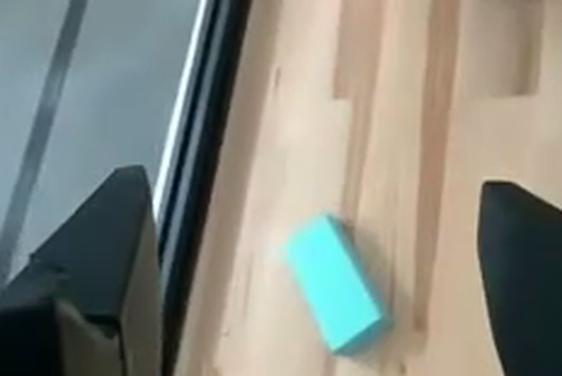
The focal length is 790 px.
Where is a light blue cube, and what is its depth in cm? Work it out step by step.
Location: (320, 255)
Edge pixels: (306, 226), (365, 345)
Size in pixels = sqrt((365 - 306)**2 + (345 - 226)**2) = 133 px
Actual size ~ 6.3 cm
Depth = focal length * actual size / size in pixels = 790 * 6.3 / 133 = 37.4 cm
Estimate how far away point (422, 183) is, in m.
0.375
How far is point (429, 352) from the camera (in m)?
0.339
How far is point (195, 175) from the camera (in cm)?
44.0
